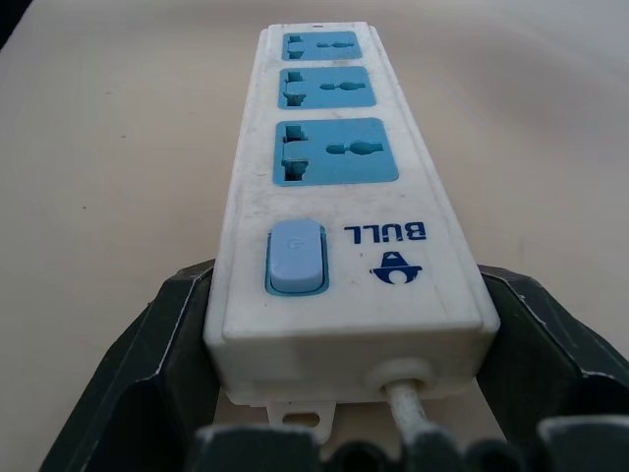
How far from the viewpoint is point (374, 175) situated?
0.096m

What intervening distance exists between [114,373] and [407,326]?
0.048 metres

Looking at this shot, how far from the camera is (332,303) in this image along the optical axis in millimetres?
70

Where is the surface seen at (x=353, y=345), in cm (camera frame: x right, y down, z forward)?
(0.8, 1.9, 6.9)

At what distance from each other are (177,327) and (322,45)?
0.134 metres

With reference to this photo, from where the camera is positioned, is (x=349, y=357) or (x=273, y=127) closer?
(x=349, y=357)

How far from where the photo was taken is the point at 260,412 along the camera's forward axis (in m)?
0.100

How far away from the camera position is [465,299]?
0.230 feet

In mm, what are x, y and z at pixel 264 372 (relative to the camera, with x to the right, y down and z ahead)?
(-9, 26, 74)

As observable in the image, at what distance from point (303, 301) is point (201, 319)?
0.019 metres

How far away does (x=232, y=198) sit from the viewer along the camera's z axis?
0.093 metres

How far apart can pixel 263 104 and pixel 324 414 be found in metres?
0.092

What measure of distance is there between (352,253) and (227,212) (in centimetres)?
3.1

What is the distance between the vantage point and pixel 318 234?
78 millimetres

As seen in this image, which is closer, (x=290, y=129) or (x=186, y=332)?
(x=186, y=332)

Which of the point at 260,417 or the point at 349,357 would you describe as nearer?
the point at 349,357

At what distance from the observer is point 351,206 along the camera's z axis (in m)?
0.088

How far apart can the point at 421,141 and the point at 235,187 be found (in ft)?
0.173

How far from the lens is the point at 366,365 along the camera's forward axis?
0.240 ft

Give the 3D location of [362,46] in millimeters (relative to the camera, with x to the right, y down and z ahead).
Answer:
(21, -76, 154)

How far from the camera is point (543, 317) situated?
2.54 inches
